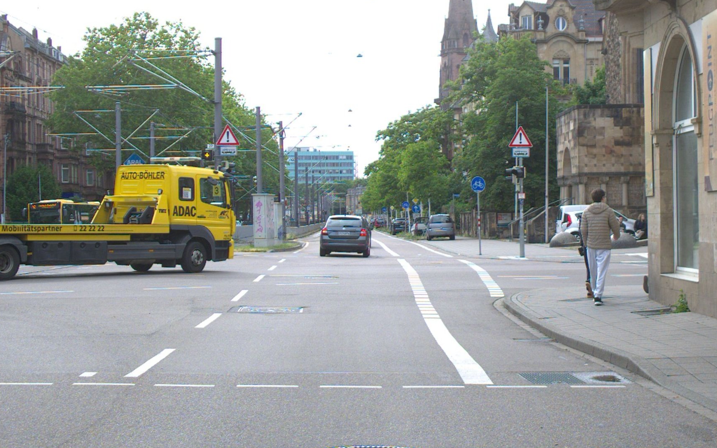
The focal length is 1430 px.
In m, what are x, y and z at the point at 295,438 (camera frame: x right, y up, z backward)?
(-0.41, -1.39, -9.38)

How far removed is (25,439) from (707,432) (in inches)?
178

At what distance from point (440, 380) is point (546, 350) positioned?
3755 mm

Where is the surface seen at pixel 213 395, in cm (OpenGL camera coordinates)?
(-118, -138, -1159)

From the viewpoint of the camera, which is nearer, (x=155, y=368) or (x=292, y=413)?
(x=292, y=413)

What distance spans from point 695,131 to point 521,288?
335 inches

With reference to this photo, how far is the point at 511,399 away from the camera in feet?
37.6

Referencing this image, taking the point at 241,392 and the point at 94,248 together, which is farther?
the point at 94,248

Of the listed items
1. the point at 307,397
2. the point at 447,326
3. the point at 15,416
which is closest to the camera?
the point at 15,416

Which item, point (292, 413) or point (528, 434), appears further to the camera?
point (292, 413)

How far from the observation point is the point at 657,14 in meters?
21.8

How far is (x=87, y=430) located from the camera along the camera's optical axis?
31.7ft

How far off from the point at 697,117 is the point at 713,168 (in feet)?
8.74

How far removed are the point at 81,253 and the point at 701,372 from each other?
2144 cm

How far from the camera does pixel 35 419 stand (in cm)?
1003

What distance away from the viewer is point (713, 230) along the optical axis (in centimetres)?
1857

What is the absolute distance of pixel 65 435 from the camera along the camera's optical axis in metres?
9.35

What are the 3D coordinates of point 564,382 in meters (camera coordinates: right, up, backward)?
(1.85, -1.41, -12.88)

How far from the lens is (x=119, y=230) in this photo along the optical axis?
32808 millimetres

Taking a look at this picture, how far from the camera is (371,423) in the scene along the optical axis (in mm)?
10034

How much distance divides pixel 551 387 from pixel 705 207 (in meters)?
9.34

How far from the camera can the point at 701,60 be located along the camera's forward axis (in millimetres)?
20597

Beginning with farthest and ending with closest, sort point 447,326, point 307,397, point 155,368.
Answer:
point 447,326, point 155,368, point 307,397
